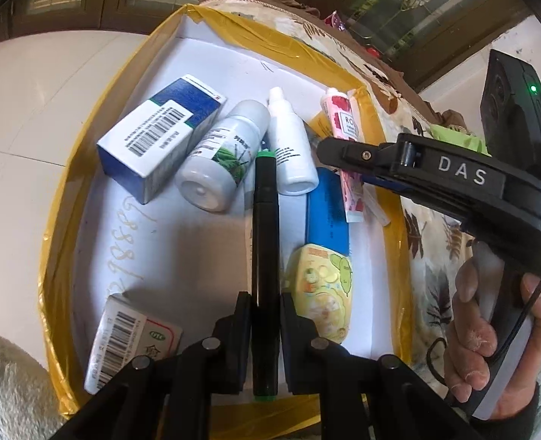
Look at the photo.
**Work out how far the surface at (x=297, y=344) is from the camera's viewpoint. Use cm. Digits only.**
7.7

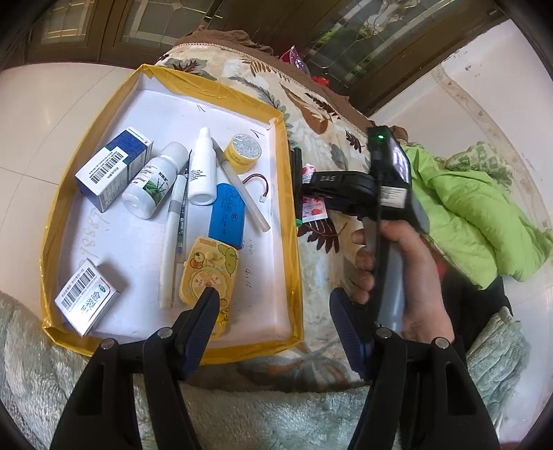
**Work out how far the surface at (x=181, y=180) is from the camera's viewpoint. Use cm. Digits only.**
18.5

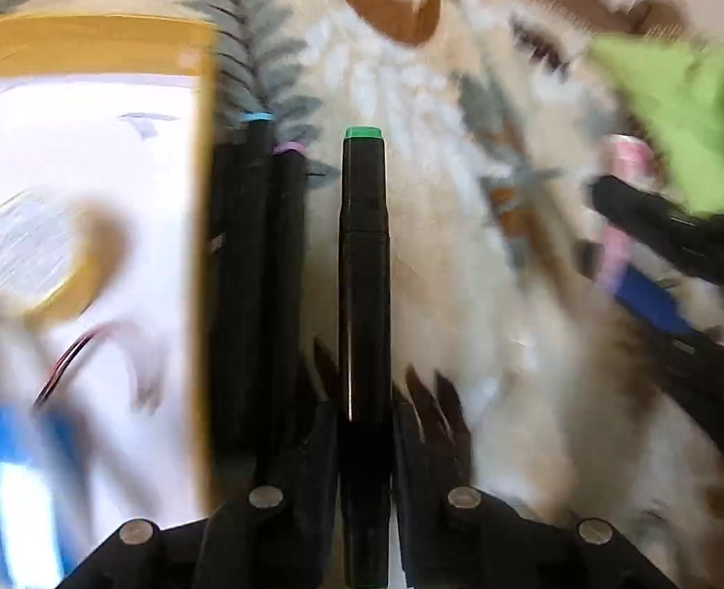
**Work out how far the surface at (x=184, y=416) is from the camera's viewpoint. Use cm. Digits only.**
13.3

